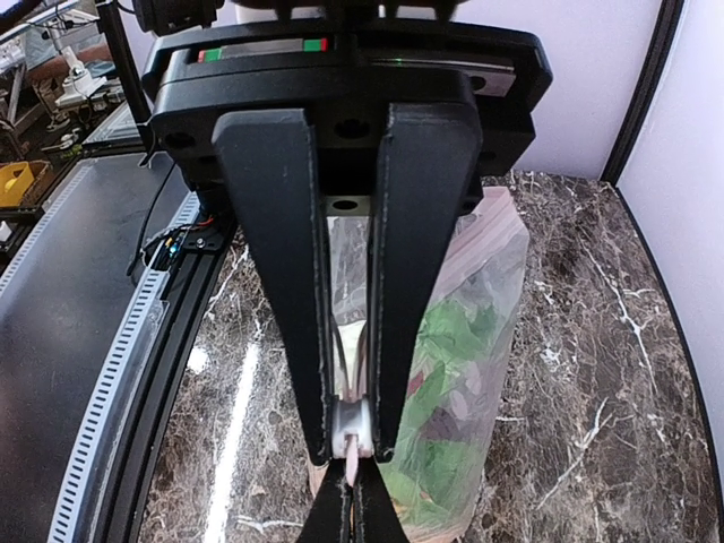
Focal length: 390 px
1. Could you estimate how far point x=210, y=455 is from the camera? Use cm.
37.7 cm
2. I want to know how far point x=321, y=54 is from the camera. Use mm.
73 mm
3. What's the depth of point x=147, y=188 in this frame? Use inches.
27.0 in
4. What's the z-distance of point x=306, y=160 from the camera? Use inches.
2.7 in
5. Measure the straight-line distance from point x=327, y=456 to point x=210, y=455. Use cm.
36.7 cm
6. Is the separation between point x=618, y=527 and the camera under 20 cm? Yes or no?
No
